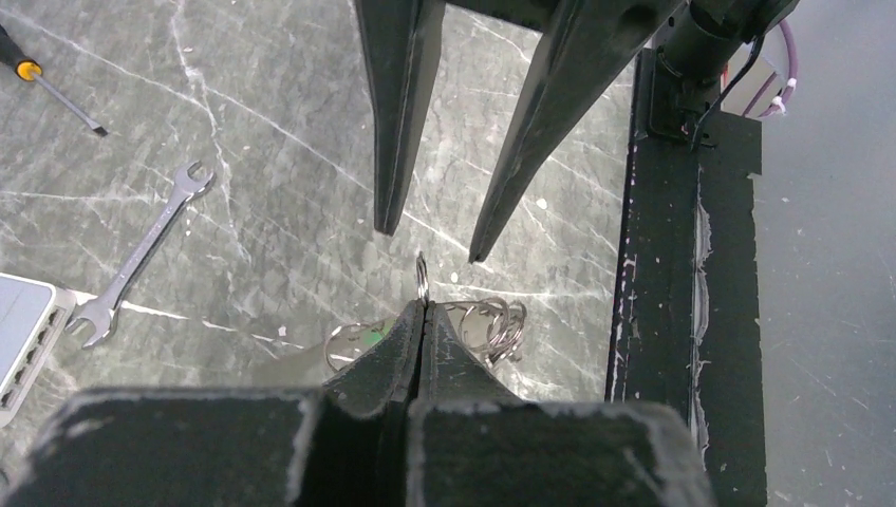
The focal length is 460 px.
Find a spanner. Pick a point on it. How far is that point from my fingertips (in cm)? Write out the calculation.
Where the fingertips would meet: pixel (428, 310), depth ≈ 14.9 cm
Spanner: pixel (97, 312), depth ≈ 34.7 cm
Forward = object depth - fingertip depth = 34.7 - 14.9 = 19.8 cm
Right of the fingertips ≈ -26.2 cm
Down from the fingertips ≈ 2.5 cm
Straight-line distance = √(forward² + right² + down²) = √(19.8² + (-26.2)² + 2.5²) = 32.9 cm
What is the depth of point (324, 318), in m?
0.360
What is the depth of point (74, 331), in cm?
34.5
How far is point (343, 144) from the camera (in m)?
0.422
